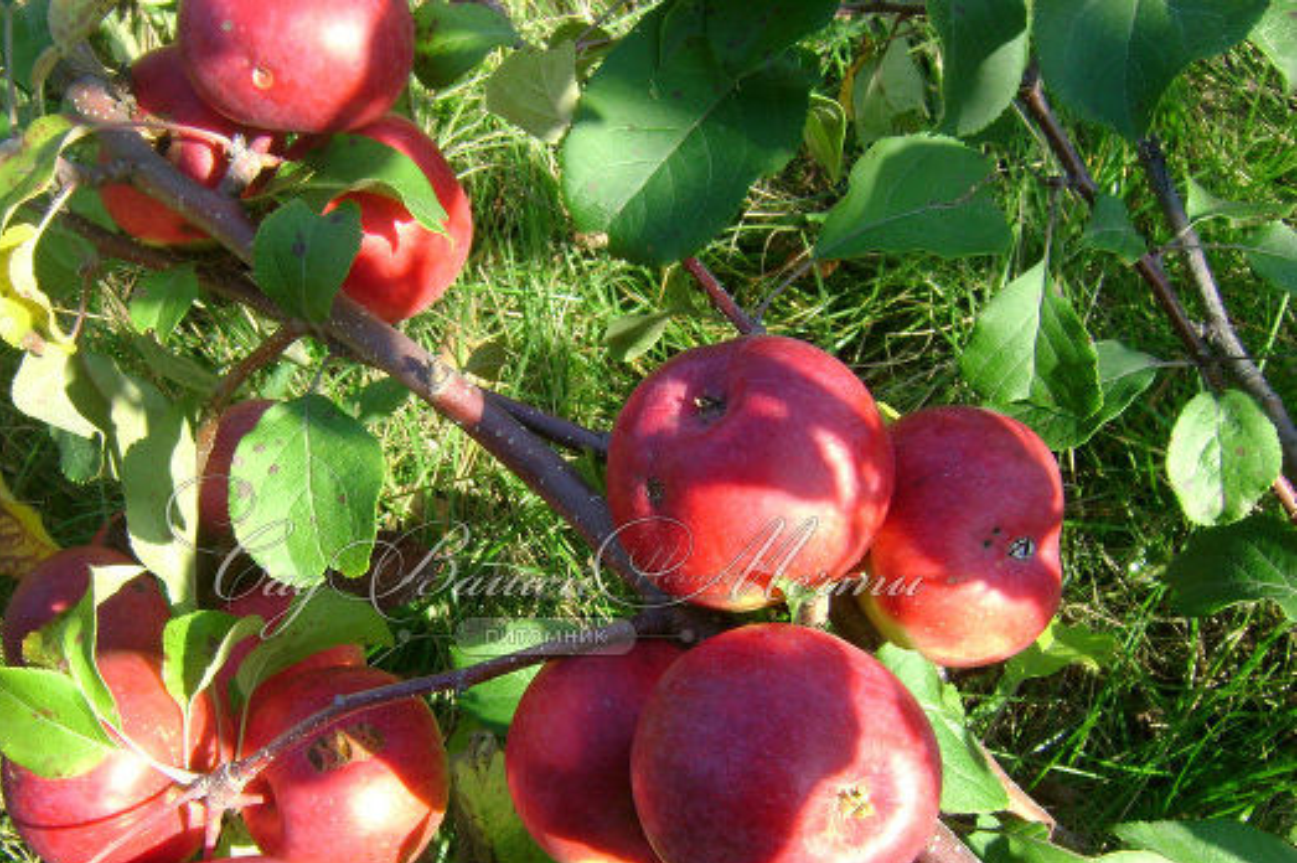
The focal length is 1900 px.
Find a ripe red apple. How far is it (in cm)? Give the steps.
Position in the image: (784, 772)
Endpoints: (643, 712), (928, 834)
Apparent size = sqrt((928 - 643)**2 + (834 - 712)**2) = 310 px
Actual size ~ 7.3 cm
Depth = focal length * actual size / apparent size = 1900 * 7.3 / 310 = 44.7 cm
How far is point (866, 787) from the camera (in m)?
0.444
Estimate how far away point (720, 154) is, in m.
0.491
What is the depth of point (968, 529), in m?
0.476
